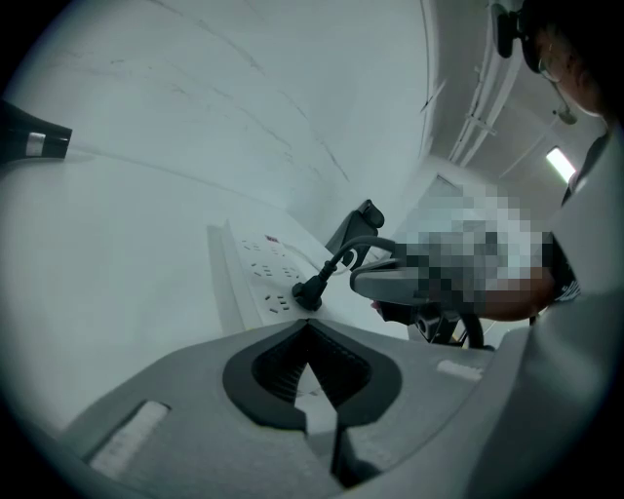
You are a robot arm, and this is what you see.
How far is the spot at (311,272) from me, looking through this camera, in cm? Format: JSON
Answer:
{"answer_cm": 29.1}
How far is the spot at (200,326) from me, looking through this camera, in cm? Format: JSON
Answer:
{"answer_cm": 8.9}
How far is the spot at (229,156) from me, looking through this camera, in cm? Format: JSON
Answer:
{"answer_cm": 31.6}
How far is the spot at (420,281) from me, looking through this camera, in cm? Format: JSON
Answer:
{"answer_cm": 11.4}
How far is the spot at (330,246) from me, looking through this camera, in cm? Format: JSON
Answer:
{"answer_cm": 125.7}
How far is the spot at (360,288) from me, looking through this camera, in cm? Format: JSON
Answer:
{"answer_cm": 13.7}
